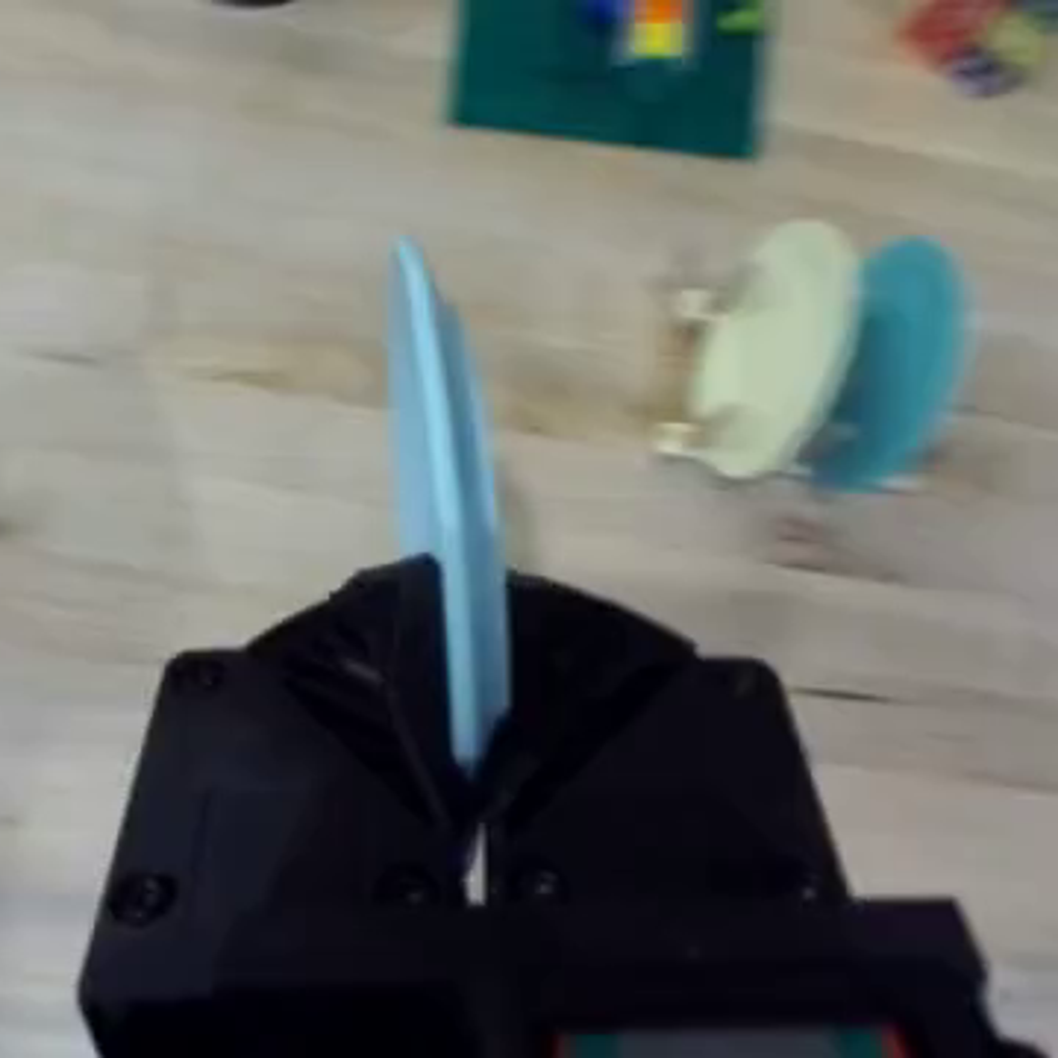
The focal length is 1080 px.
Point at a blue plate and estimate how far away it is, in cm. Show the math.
Location: (889, 421)
Edge pixels: (866, 488), (936, 242)
Size in pixels = sqrt((936 - 866)^2 + (488 - 242)^2) = 256 px
True size ≈ 10.6 cm
Depth = focal length * true size / size in pixels = 1080 * 10.6 / 256 = 44.7 cm
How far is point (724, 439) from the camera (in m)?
0.489
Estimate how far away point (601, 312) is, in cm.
53.5
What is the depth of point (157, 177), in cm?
52.1
